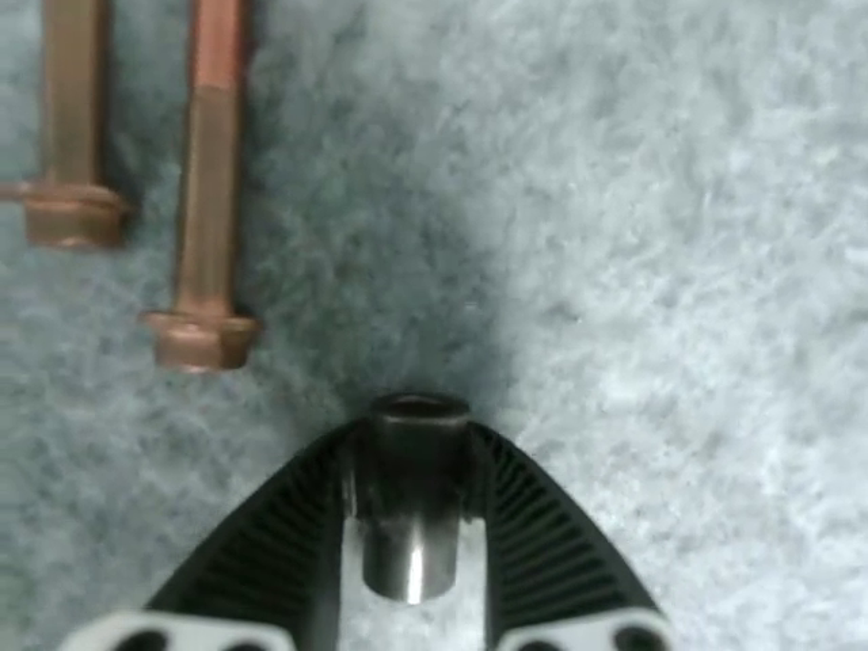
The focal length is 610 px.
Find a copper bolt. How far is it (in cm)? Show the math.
Location: (204, 335)
Opposite edges: (189, 53), (201, 369)
Size in pixels = √((201 - 189)² + (369 - 53)²) = 316 px
Physical size ≈ 5.3 cm
Depth = focal length · physical size / size in pixels = 610 · 5.3 / 316 = 10.2 cm
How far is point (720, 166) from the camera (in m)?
0.116
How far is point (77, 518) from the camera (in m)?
0.114
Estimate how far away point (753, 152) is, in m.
0.117
